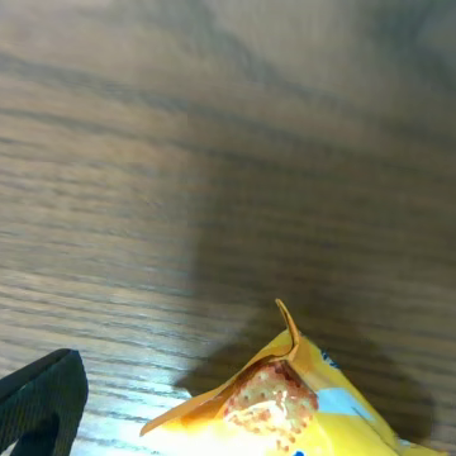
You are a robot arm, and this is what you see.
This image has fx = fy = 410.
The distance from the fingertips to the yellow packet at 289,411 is 3 cm.
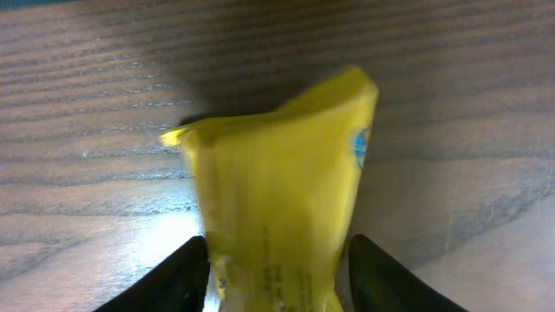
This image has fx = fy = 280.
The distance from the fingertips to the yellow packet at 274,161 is 4 cm.
